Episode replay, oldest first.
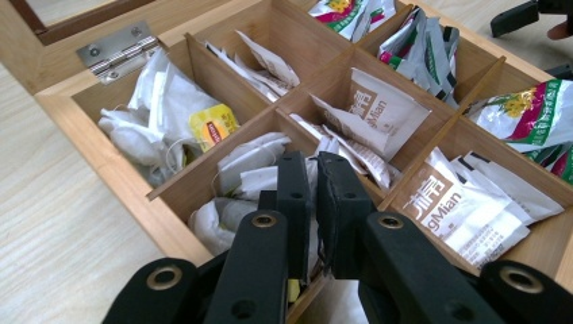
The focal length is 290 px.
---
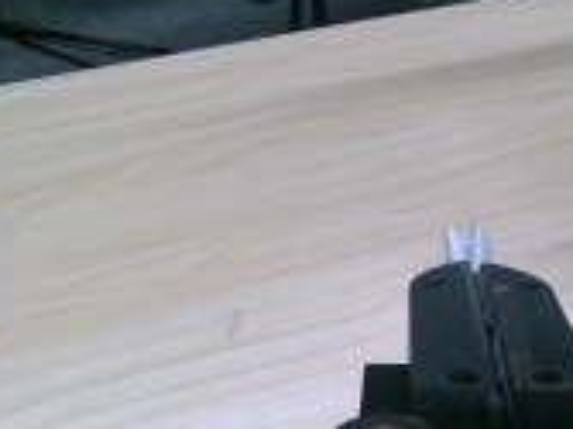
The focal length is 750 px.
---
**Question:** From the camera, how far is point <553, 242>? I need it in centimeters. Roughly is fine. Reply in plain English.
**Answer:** About 36 cm.

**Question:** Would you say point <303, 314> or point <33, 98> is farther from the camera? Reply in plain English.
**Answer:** Point <33, 98> is the more distant one.

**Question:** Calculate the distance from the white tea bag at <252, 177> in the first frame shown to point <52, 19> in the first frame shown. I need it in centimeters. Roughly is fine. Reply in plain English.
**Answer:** They're about 12 cm apart.

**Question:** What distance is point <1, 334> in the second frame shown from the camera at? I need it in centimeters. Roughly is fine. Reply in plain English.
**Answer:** Depth: 35 cm.

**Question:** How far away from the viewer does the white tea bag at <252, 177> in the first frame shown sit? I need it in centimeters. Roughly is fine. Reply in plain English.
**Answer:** I'd estimate 13 cm.

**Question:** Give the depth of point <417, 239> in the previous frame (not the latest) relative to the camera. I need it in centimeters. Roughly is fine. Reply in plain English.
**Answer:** 6 cm or so.

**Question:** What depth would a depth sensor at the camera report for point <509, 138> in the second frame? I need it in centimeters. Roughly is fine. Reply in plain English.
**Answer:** Somewhere near 42 cm.

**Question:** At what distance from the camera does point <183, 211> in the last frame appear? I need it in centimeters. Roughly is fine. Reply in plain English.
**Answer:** Somewhere near 40 cm.

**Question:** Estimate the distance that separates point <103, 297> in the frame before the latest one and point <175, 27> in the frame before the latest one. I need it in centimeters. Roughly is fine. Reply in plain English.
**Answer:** Roughly 16 cm.

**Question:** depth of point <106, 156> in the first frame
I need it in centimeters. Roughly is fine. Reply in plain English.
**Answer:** Roughly 12 cm from the viewpoint.

